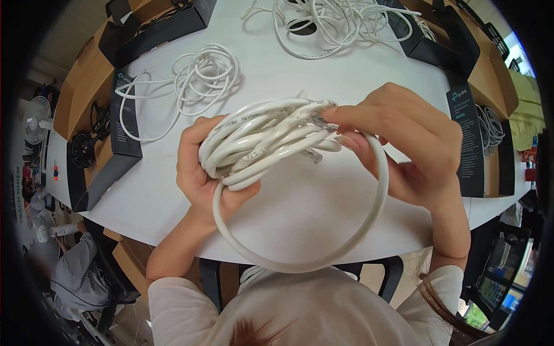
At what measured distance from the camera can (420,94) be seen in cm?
24.6

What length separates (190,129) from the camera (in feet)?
0.36

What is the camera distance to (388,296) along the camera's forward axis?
360 mm

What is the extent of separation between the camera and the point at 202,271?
0.39 metres

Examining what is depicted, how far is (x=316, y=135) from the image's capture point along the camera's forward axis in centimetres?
10.7

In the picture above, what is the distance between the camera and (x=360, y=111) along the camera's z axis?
84 millimetres

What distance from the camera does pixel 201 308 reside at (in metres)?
0.18

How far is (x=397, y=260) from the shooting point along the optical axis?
1.251 ft

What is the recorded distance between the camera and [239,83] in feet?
0.85
